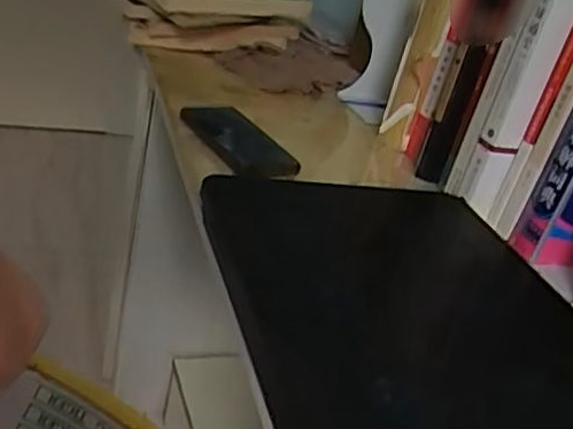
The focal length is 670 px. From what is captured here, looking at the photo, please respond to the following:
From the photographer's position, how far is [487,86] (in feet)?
2.086

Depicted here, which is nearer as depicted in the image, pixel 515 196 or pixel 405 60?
pixel 515 196

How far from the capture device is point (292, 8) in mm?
989

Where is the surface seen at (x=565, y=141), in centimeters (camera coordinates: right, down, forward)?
(23.0, -6.0, 58.6)

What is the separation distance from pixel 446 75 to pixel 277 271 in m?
0.311

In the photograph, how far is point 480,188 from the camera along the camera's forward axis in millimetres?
647

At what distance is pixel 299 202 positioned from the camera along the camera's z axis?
0.579 m

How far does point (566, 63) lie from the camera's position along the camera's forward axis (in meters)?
0.588

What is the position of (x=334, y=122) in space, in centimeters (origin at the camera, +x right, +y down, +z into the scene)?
(6.2, -12.1, 89.0)

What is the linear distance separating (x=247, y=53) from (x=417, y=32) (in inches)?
11.76

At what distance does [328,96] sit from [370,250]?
0.356 meters

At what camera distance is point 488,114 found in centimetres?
63.3

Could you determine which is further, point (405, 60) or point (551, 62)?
point (405, 60)

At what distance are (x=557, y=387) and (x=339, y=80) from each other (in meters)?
0.568

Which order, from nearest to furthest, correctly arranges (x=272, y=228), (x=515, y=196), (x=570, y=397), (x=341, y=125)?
1. (x=570, y=397)
2. (x=272, y=228)
3. (x=515, y=196)
4. (x=341, y=125)

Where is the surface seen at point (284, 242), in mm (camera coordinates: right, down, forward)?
(-3, 24, 561)

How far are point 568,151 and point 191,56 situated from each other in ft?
1.863

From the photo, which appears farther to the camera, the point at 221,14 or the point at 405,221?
the point at 221,14

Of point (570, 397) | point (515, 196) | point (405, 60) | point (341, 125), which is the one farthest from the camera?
point (341, 125)

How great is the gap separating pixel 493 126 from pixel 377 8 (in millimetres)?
303

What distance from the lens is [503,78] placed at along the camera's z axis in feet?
2.019

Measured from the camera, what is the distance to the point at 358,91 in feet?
3.060

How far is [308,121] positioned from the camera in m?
0.901
